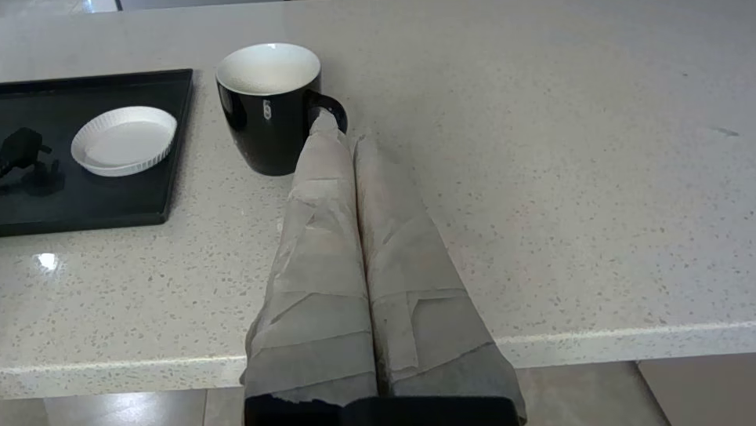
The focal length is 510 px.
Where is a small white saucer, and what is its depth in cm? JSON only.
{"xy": [124, 140], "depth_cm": 47.8}
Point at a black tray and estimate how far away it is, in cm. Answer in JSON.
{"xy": [0, 101], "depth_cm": 53.5}
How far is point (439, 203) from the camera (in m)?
0.415
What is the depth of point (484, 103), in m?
0.515
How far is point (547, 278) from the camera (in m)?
0.360
